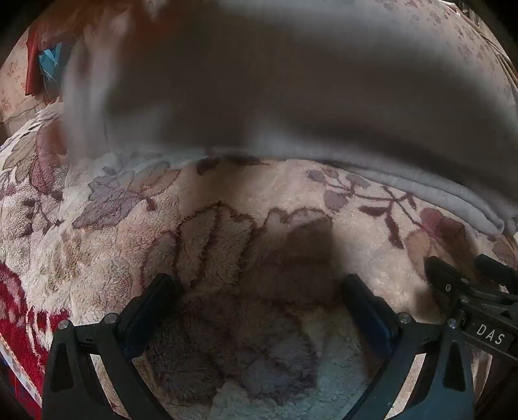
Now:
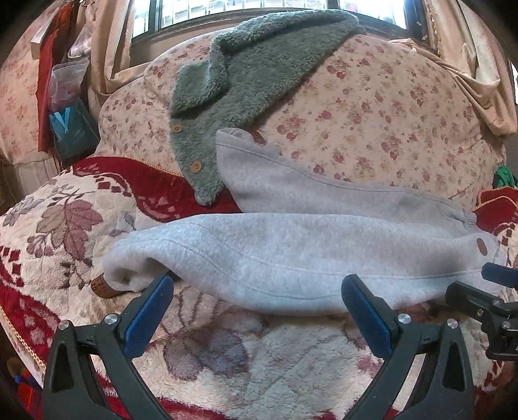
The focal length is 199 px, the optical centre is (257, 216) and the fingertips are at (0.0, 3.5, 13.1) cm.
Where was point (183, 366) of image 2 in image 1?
[183, 375]
